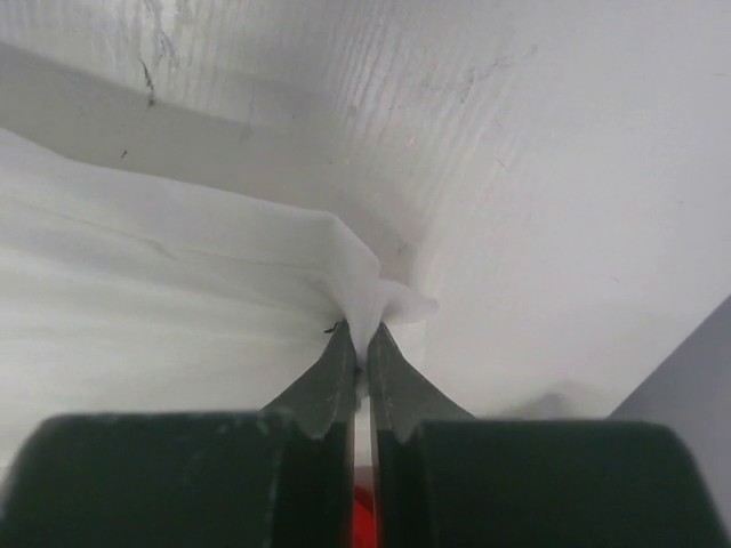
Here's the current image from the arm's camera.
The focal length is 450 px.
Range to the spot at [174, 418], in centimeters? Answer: 3.4 centimeters.
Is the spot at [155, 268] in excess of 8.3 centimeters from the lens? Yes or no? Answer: Yes.
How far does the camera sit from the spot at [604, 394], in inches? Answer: 11.1 inches.
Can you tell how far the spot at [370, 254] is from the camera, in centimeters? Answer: 17.0 centimeters.
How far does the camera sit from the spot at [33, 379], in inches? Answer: 7.7 inches.
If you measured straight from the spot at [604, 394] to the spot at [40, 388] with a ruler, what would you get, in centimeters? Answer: 31.1 centimeters.
